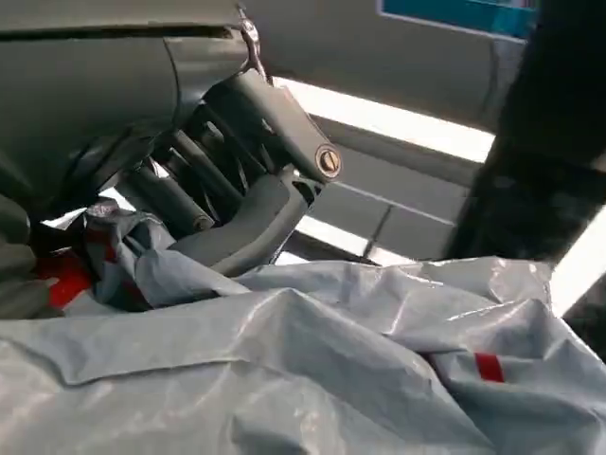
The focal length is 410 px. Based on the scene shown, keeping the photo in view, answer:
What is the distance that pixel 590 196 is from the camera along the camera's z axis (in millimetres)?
326

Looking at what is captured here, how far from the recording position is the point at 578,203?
1.064ft

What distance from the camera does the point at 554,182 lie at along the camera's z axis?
33.6 cm

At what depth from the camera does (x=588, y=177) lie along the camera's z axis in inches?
13.11

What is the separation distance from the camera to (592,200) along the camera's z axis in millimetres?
324

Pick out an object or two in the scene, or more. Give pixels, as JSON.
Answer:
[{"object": "grey parcel", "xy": [331, 380]}]

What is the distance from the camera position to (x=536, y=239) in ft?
1.038
